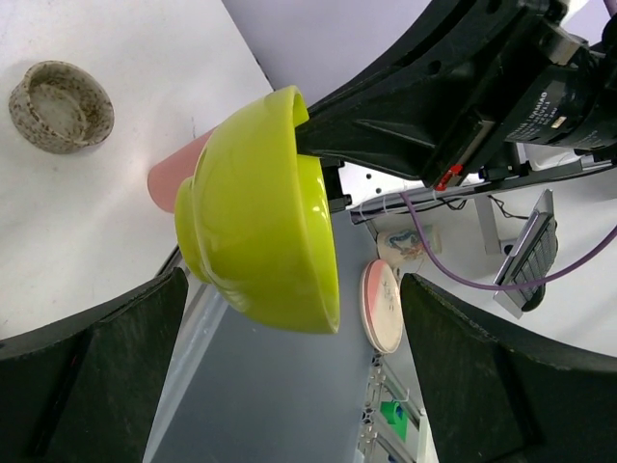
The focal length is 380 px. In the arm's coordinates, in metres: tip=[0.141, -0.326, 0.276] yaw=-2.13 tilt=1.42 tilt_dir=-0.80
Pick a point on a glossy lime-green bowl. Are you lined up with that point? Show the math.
Glossy lime-green bowl: pixel (254, 227)
Spot straight below the gripper: (8, 328)
Error right in the image ≈ -0.031 m, ignoring height (the point only appears right of the landing spot because of the viewpoint)
Error up in the image ≈ 0.009 m
Image right, in the arm's axes = (cos(yaw), sin(yaw)) = (cos(-2.13), sin(-2.13)) = (-0.531, -0.848)
Image up, in the arm's axes = (-sin(yaw), cos(yaw)) = (0.848, -0.531)
Move = error right × image right + error up × image up = -0.031 × (-0.531, -0.848) + 0.009 × (0.848, -0.531) = (0.024, 0.022) m
Goal = tip + move = (0.141, -0.326) + (0.024, 0.022) = (0.165, -0.304) m
Length of the move = √(0.024² + 0.022²) = 0.033 m
Lined up (within 0.02 m)? 0.033 ≥ 0.02, so no
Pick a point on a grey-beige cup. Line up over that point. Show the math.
Grey-beige cup: pixel (61, 110)
Spot straight below the gripper: (8, 328)
Error right in the image ≈ -0.018 m, ignoring height (the point only appears right of the landing spot because of the viewpoint)
Error up in the image ≈ 0.191 m
Image right, in the arm's axes = (cos(yaw), sin(yaw)) = (cos(-2.13), sin(-2.13)) = (-0.531, -0.848)
Image up, in the arm's axes = (-sin(yaw), cos(yaw)) = (0.848, -0.531)
Move = error right × image right + error up × image up = -0.018 × (-0.531, -0.848) + 0.191 × (0.848, -0.531) = (0.172, -0.086) m
Goal = tip + move = (0.141, -0.326) + (0.172, -0.086) = (0.313, -0.412) m
Length of the move = √(0.172² + (-0.086)²) = 0.192 m
Lined up already (within 0.02 m)? 0.192 ≥ 0.02, so no
